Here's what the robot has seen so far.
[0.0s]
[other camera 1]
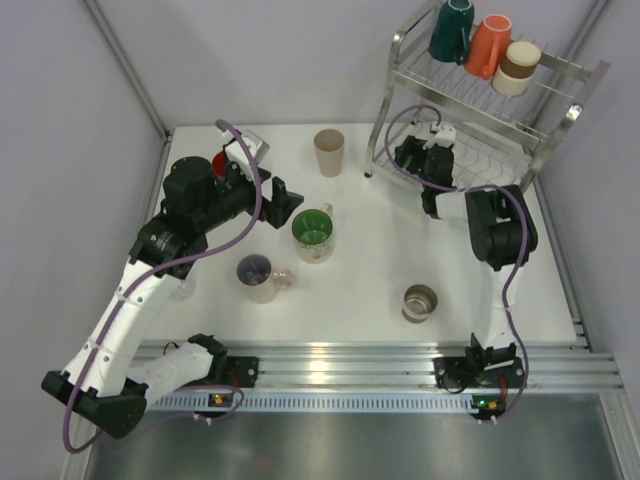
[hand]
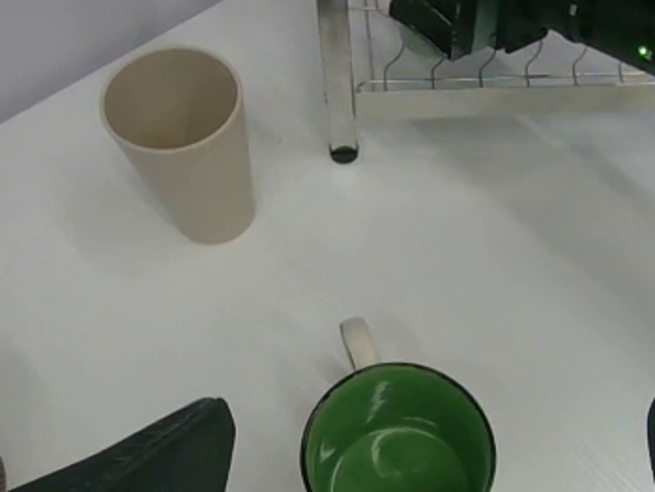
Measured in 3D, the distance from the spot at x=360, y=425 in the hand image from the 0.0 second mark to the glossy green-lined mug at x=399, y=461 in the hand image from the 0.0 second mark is 1.6 inches.
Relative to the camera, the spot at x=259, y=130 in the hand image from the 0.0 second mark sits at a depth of 24.9 inches.
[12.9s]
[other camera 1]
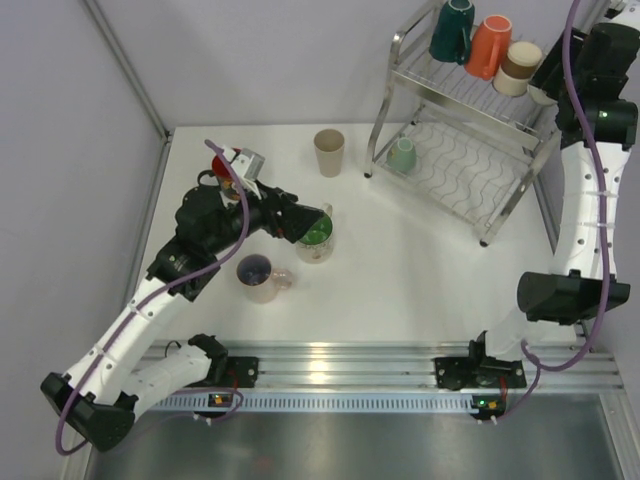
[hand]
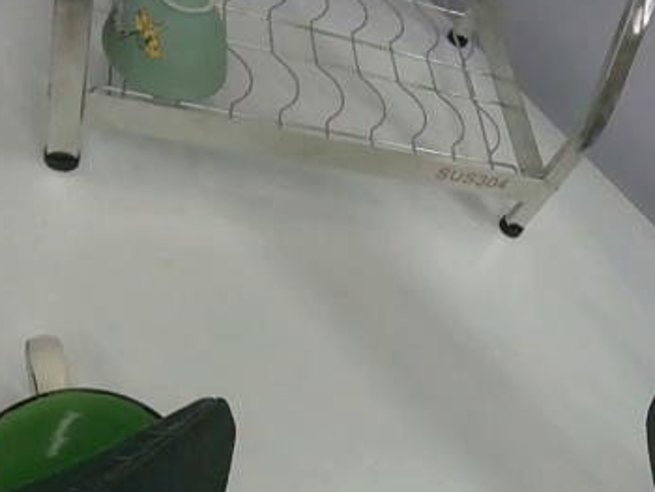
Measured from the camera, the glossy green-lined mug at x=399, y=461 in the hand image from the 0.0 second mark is 18.4 inches away.
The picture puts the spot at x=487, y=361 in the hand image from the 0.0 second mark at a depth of 19.9 inches.
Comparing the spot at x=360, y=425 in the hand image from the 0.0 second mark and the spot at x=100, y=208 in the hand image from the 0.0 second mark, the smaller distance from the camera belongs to the spot at x=360, y=425 in the hand image from the 0.0 second mark.
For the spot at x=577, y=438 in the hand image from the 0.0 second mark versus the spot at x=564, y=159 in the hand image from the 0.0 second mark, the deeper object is the spot at x=564, y=159 in the hand image from the 0.0 second mark.
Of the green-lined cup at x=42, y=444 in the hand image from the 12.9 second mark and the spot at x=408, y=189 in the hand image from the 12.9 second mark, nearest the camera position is the green-lined cup at x=42, y=444 in the hand image from the 12.9 second mark.
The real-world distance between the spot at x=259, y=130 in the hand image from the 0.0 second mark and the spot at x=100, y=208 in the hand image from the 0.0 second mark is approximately 5.5 inches.
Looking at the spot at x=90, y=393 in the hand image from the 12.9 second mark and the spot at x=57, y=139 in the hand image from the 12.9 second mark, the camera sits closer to the spot at x=90, y=393 in the hand image from the 12.9 second mark.
